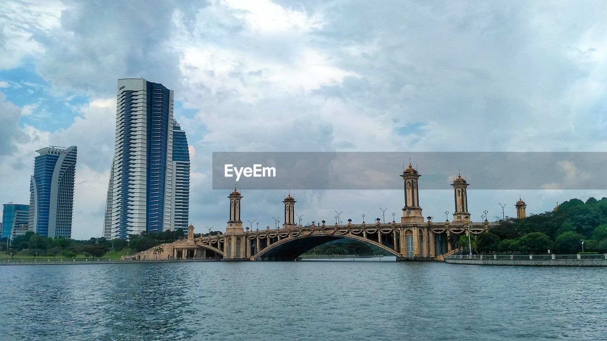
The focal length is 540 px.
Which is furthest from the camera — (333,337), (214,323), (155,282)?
(155,282)

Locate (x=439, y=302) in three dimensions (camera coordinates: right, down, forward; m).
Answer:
(9.26, 9.00, 36.34)

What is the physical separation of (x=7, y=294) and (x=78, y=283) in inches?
447

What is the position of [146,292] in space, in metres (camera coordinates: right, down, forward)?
(-13.99, 10.90, 47.78)

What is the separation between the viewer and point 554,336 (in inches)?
964

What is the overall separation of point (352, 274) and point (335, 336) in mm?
46515

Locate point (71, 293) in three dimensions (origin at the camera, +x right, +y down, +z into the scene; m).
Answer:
(-20.38, 10.85, 47.00)

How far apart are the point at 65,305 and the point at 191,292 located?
11.5 metres

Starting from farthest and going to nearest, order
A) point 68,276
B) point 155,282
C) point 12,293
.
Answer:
point 68,276 → point 155,282 → point 12,293

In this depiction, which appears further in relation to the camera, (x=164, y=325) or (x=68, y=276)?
(x=68, y=276)

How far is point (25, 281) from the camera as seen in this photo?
64.0 metres

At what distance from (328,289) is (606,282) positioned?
75.2 feet

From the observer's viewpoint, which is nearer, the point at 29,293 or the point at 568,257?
the point at 29,293

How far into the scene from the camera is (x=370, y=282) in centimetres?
5606

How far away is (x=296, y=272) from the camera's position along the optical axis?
7962cm

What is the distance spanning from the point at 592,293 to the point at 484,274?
2030 centimetres

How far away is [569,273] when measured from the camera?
53406mm

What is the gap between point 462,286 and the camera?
4569cm

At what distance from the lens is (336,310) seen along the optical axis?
34219 mm

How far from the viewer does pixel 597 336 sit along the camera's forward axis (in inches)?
952

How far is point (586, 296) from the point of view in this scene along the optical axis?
118 ft

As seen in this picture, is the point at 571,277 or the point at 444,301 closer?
the point at 444,301

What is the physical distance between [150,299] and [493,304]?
2546cm
